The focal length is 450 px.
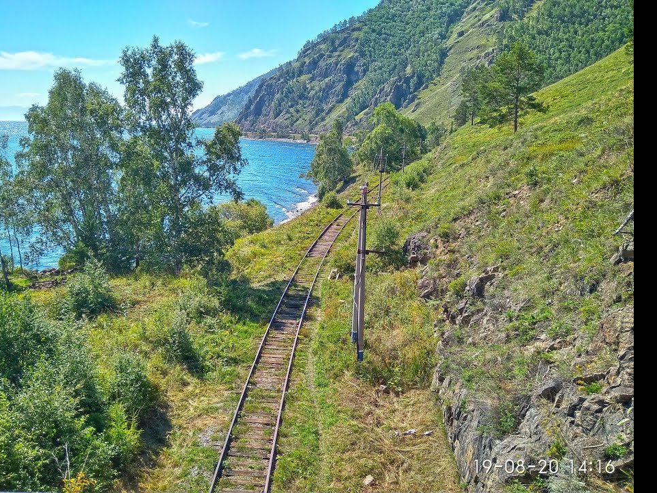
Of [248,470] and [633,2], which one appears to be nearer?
[633,2]

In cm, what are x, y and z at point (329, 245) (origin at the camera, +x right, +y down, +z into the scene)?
(5, -7, 2925)

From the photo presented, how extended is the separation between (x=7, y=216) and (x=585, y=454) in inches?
1367

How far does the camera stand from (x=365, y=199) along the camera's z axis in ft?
46.0

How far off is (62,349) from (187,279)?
401 inches

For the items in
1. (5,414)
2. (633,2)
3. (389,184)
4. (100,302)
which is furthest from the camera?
(389,184)

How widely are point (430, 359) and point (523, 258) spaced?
392 cm

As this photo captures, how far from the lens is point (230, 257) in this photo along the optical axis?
2759 centimetres

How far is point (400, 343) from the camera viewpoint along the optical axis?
47.0 feet

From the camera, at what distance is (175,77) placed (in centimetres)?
2199

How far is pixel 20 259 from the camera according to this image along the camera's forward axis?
33575mm

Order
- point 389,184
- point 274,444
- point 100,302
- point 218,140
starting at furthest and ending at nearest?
point 389,184 → point 218,140 → point 100,302 → point 274,444

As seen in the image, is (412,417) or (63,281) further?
(63,281)

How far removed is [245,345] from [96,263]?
44.9ft

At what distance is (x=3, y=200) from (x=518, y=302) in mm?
32383

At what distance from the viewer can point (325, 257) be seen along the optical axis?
2635 cm

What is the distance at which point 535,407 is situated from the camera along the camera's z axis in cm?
814

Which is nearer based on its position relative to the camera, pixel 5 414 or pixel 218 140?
pixel 5 414

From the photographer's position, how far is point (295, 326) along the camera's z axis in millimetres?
17503

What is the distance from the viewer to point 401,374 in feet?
44.3

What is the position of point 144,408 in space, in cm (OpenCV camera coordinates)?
(-497, 438, 1190)

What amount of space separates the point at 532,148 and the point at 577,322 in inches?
590

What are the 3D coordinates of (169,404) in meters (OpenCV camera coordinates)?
(-4.46, 4.42, 12.35)
